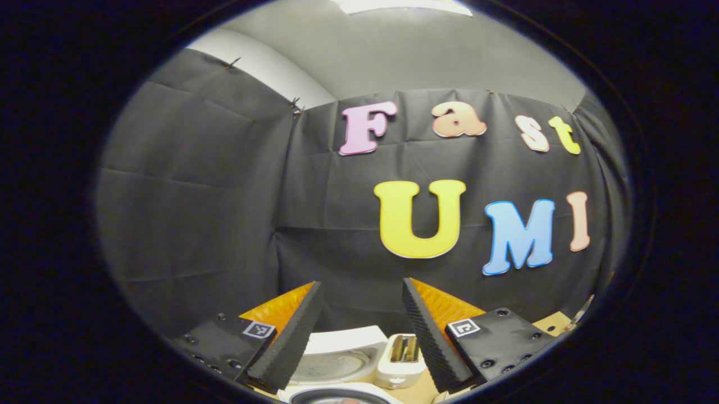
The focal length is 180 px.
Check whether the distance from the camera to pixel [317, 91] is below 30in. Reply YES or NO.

NO

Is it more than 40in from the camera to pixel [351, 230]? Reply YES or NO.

NO

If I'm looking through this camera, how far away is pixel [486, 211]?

22.8in

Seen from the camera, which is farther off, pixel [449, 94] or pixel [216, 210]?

Pixel [449, 94]

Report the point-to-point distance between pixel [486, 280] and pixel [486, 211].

12.8in

